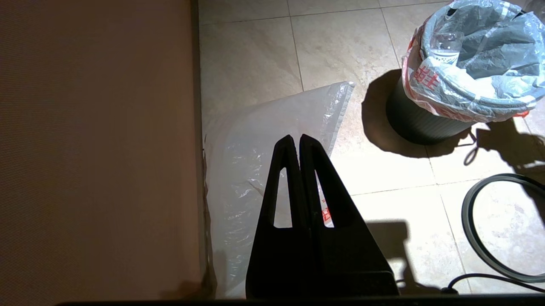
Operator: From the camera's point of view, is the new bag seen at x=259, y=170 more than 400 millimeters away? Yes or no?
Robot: yes
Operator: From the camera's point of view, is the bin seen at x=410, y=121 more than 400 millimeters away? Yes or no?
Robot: yes
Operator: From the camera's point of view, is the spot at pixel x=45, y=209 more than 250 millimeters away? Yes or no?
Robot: no
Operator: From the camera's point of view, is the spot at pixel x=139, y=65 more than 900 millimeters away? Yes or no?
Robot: no
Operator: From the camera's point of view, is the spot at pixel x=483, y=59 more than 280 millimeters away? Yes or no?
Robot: yes
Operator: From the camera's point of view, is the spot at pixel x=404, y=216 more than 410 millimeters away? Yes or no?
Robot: yes
